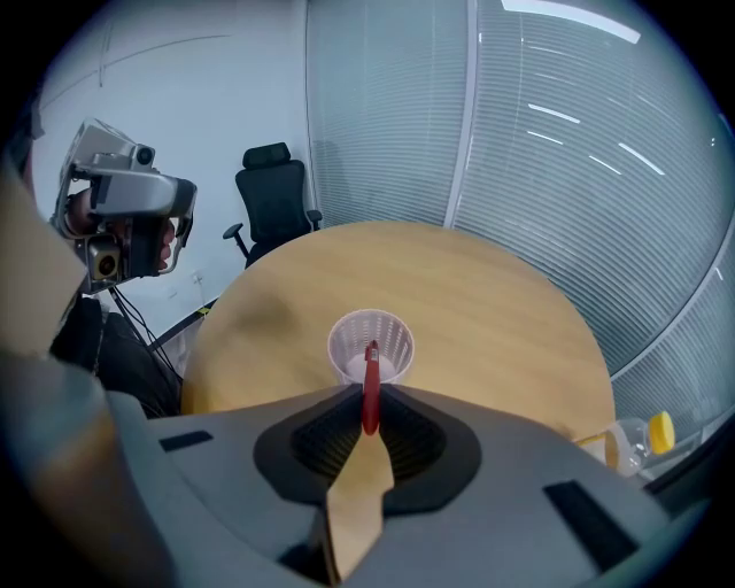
Could you check if point column 441, row 163 is closer to the camera than 40 cm? Yes or no?
No.

Point column 502, row 159 or point column 370, row 440, which one's closer?
Point column 370, row 440.

Distance to point column 238, row 214 exceeds distance to point column 377, row 324 by how much? A rough figure will do.
88 cm.

Is point column 358, row 231 at less than 40 cm from the camera? Yes or no?
No.

Camera distance of point column 450, row 265? A rough figure will do.
47 cm.

Measure how far point column 370, row 440 and point column 441, row 163 are from each other. A rough figure will do.
91 cm.

What is the true 3D distance from point column 238, row 214 to point column 377, row 324? A rough figure will do.
151 cm.

